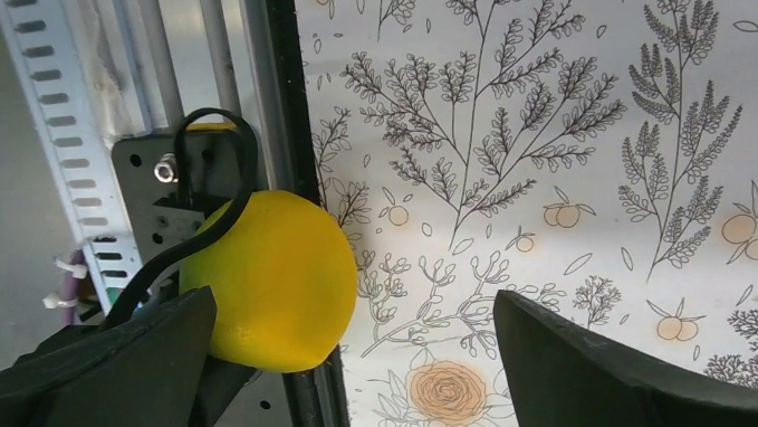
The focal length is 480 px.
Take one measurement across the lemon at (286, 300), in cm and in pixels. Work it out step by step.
Actual size ≈ 6.3 cm
Opposite edges: (223, 235), (332, 348)
Apparent size = sqrt((332 - 223)^2 + (348 - 235)^2) = 157 px
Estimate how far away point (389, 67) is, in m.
0.190
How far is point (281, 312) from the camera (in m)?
0.173
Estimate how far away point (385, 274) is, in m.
0.226
